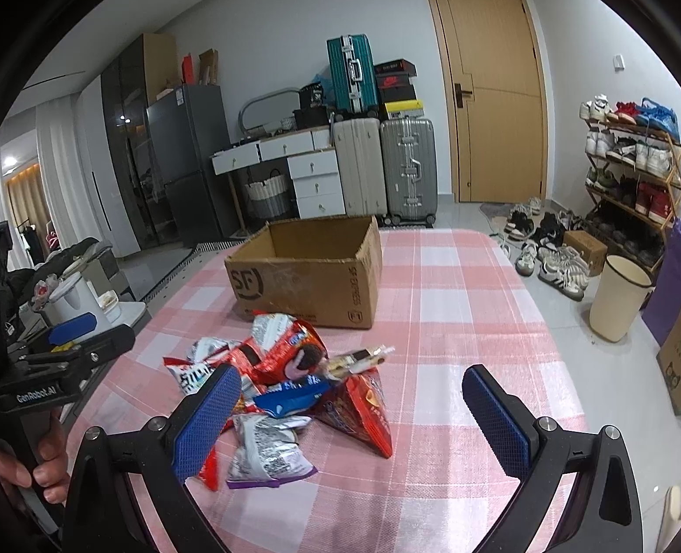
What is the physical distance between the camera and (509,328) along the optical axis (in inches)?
12.35

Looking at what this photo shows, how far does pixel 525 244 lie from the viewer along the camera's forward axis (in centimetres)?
137.4

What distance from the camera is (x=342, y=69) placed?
4.994 feet

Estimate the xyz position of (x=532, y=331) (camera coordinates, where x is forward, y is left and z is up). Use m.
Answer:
(0.297, -0.266, -0.072)

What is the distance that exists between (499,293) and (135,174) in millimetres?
3275

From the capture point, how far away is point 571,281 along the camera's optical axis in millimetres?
975

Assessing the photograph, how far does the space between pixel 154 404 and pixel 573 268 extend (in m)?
1.637

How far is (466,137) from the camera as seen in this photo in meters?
1.976

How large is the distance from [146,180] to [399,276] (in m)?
2.936

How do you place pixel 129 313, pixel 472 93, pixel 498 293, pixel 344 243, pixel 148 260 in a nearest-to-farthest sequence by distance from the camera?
pixel 498 293
pixel 344 243
pixel 129 313
pixel 472 93
pixel 148 260

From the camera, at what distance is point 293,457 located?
0.632 ft

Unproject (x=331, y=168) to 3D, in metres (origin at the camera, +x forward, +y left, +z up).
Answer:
(1.888, 0.068, 0.802)

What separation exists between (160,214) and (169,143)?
2.724 ft

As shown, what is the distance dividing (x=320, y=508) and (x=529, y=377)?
0.867 feet

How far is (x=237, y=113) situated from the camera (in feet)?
7.037

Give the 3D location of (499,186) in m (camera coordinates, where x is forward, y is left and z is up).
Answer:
(2.127, -1.490, 0.877)

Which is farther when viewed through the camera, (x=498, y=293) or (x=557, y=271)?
(x=557, y=271)

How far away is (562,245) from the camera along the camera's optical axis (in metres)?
1.159

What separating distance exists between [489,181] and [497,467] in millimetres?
2560

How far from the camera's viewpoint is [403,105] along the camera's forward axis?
1.657 meters

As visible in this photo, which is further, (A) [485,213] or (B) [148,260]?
(B) [148,260]

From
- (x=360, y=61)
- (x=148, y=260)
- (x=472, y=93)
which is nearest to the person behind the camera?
(x=360, y=61)
